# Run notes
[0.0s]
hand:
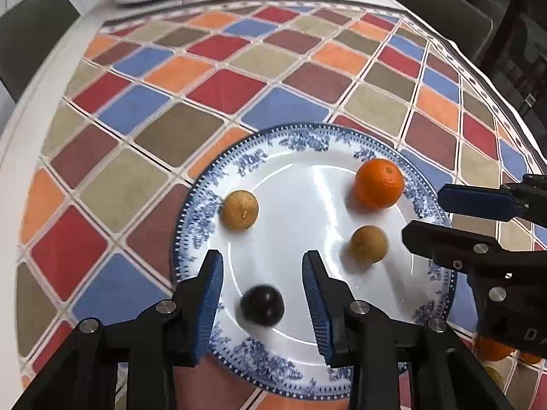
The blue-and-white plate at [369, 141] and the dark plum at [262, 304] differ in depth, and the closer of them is the dark plum.
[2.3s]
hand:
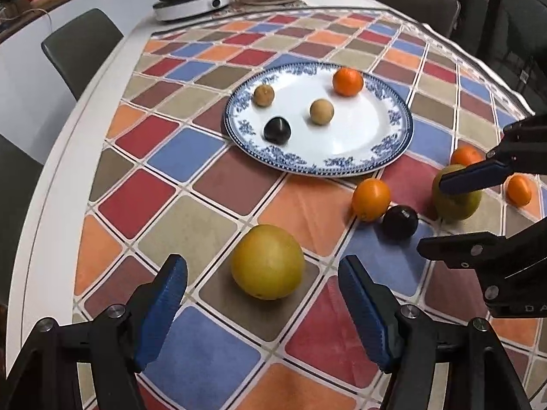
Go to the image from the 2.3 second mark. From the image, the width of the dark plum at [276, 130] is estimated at 1 inch.
